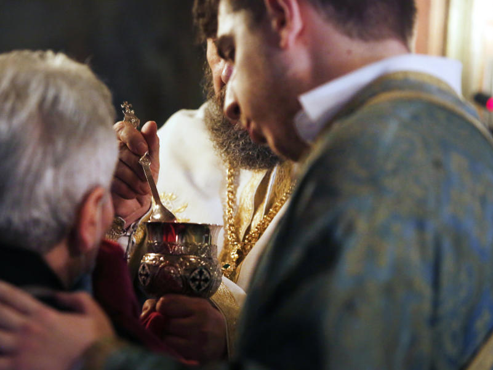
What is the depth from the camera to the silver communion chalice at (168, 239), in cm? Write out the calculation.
Edges: (148, 154), (148, 298)
True size across the view ≈ 18.0 cm
Size in the image = 298 − 154 = 144 px
Focal length ≈ 1550 px
Distance = focal length × true size ÷ size in the image = 1550 × 18.0 ÷ 144 = 193.8 cm
